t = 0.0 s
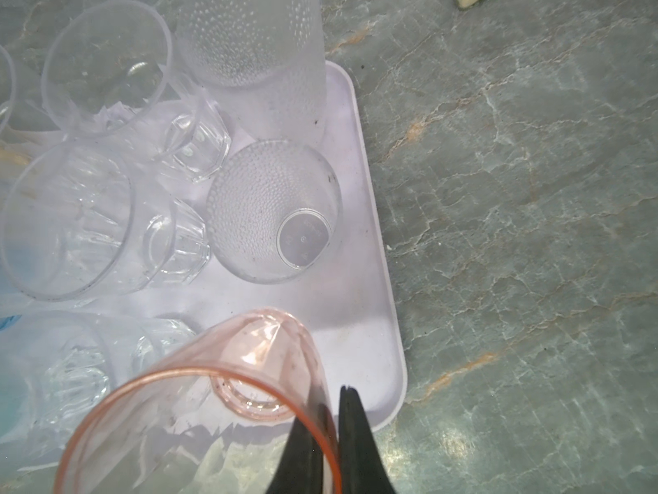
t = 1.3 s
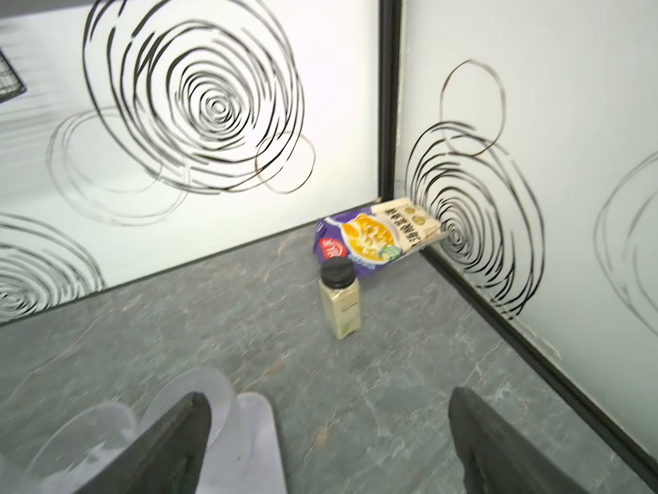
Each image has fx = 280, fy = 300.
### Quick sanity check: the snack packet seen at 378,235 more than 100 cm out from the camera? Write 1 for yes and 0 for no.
0

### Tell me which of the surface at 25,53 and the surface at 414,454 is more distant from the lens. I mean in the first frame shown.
The surface at 25,53.

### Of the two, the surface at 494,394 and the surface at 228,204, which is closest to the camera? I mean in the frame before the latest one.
The surface at 228,204.

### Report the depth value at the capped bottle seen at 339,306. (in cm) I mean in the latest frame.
~33.8 cm.

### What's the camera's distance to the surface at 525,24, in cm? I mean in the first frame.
~22.9 cm.

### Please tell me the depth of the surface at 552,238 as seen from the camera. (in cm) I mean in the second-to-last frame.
~19.9 cm.

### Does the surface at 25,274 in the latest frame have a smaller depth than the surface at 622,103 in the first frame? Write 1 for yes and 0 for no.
0

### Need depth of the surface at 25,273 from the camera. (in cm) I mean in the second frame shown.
~50.0 cm.

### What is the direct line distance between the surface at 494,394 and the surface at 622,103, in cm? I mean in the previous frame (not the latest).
~22.4 cm.

